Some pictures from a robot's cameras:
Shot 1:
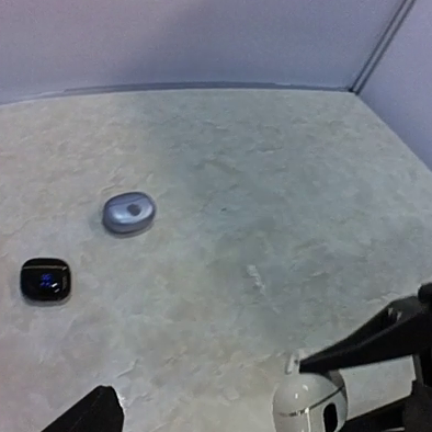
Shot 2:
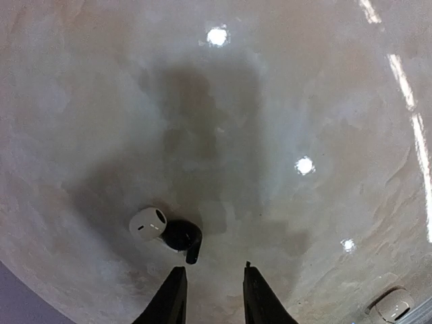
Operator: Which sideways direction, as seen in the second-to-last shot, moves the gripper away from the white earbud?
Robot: left
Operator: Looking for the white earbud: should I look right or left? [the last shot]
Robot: left
